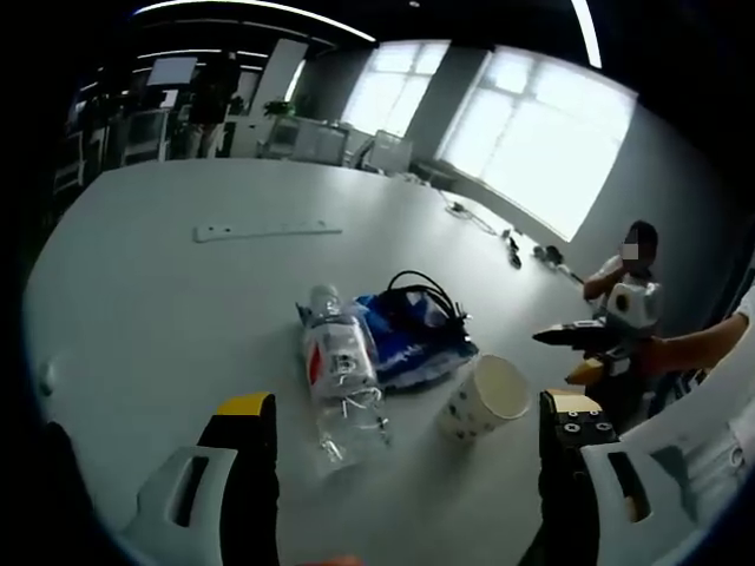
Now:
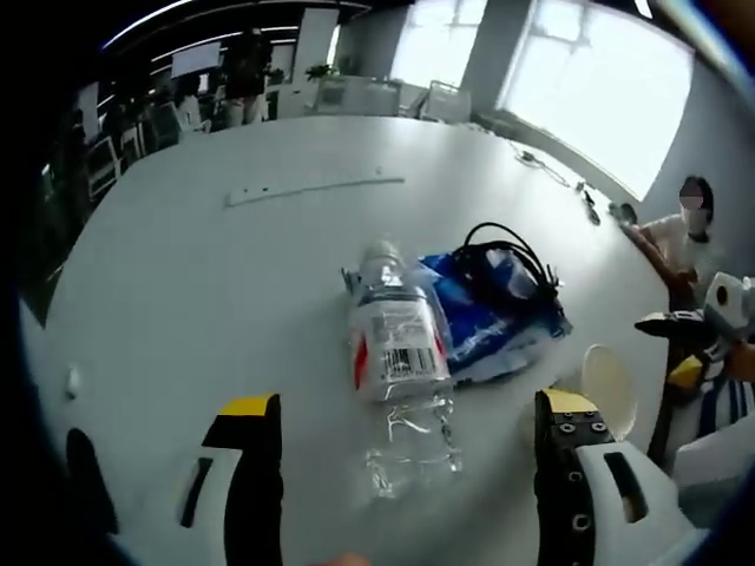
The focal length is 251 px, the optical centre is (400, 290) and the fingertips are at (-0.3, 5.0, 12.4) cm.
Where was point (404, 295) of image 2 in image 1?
[344, 321]
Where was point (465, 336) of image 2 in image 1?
[388, 355]
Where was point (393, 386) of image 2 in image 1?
[344, 377]
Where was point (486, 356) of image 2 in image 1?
[406, 371]
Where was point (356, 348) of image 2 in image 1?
[311, 356]
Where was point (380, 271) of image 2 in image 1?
[326, 304]
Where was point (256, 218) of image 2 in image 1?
[222, 255]
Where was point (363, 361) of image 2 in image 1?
[317, 363]
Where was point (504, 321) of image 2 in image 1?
[419, 345]
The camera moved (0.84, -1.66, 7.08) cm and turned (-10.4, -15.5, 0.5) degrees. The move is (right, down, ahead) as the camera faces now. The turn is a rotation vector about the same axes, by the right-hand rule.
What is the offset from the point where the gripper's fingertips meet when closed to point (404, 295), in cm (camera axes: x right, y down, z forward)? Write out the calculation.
Match in image 1: (344, 321)
Lens distortion: small
Without the rotation = (344, 321) rotated by (10.4, 15.5, -0.5) degrees = (413, 275)
Parallax in y = 275 − 295 = -20 px
Pixels from centre = 275 − 290 = -15 px
Depth = (focal length × move down − pixels from centre × move ahead) / parallax = (251 × (-1.66) − (-15) × 7.08) / (-20) = (-416.66 − (-106.2)) / (-20) = -310.46 / (-20) = 15.5 cm
Right of the camera = (x − centre x) × depth / focal length = (404 − 400) × 15.5 / 251 = 0.2 cm
Down from the camera = (y − centre y) × depth / focal length = (295 − 290) × 15.5 / 251 = 0.3 cm
Offset = (right, down, depth) − fingertips = (0.2, 0.3, 15.5) − (-0.3, 5.0, 12.4) = (0.5, -4.7, 3.1) cm
Between the fingers? no
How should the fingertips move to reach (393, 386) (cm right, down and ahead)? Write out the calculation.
Match in image 1: (344, 377)
Lens distortion: small
Without the rotation = (344, 377) rotated by (10.4, 15.5, -0.5) degrees = (414, 327)
Parallax in y = 327 − 386 = -59 px
Pixels from centre = 327 − 290 = 37 px
Depth = (focal length × move down − pixels from centre × move ahead) / parallax = (251 × (-1.66) − 37 × 7.08) / (-59) = (-416.66 − 261.96) / (-59) = -678.62 / (-59) = 11.5 cm
Right of the camera ≈ -0.4 cm
Down from the camera ≈ 4.6 cm
Offset = (right, down, depth) − fingertips = (-0.4, 4.6, 11.5) − (-0.3, 5.0, 12.4) = (-0.1, -0.4, -0.9) cm
Between the fingers? yes
